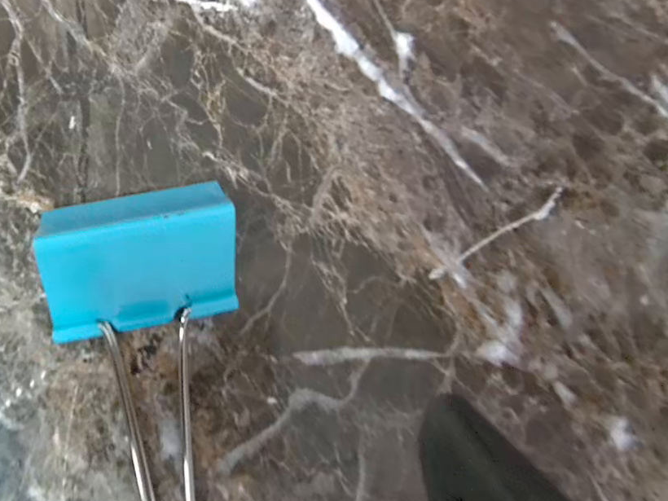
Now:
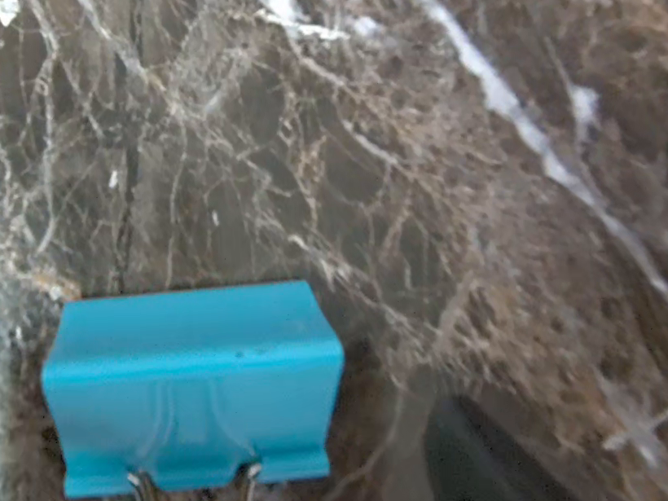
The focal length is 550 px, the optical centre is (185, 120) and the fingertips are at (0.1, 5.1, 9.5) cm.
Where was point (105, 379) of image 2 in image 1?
[75, 242]
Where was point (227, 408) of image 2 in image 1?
[165, 265]
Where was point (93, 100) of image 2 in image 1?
[52, 66]
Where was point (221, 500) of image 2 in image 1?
[166, 341]
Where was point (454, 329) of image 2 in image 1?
[322, 207]
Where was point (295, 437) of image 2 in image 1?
[214, 287]
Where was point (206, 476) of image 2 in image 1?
[153, 320]
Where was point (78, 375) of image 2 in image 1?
[56, 243]
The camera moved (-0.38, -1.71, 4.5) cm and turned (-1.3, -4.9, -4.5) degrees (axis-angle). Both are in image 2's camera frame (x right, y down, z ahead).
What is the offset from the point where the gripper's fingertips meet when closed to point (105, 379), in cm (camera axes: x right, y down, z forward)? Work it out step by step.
Match in image 1: (75, 242)
Lens distortion: small
With the camera's turn undone = (75, 242) rotated by (1.3, 4.9, 4.5) degrees = (115, 220)
Parallax in y = 220 − 379 = -159 px
Pixels from centre = 220 − 120 = 100 px
Depth = (focal length × move down − pixels from centre × move ahead) / parallax = (550 × (-1.71) − 100 × 4.5) / (-159) = (-940.5 − 450) / (-159) = -1390.5 / (-159) = 8.7 cm
Right of the camera ≈ -1.3 cm
Down from the camera ≈ 3.8 cm
Offset = (right, down, depth) − fingertips = (-1.3, 3.8, 8.7) − (0.1, 5.1, 9.5) = (-1.4, -1.3, -0.8) cm
If I closed now, would that point be between the fingertips? maybe
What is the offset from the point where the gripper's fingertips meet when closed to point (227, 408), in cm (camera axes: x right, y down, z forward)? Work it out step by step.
Match in image 1: (165, 265)
Lens distortion: small
With the camera's turn undone = (165, 265) rotated by (1.3, 4.9, 4.5) degrees = (201, 252)
Parallax in y = 252 − 408 = -156 px
Pixels from centre = 252 − 120 = 132 px
Depth = (focal length × move down − pixels from centre × move ahead) / parallax = (550 × (-1.71) − 132 × 4.5) / (-156) = (-940.5 − 594) / (-156) = -1534.5 / (-156) = 9.8 cm
Right of the camera ≈ 0.7 cm
Down from the camera ≈ 4.8 cm
Offset = (right, down, depth) − fingertips = (0.7, 4.8, 9.8) − (0.1, 5.1, 9.5) = (0.6, -0.3, 0.3) cm
If I closed now, would that point be between the fingertips? yes
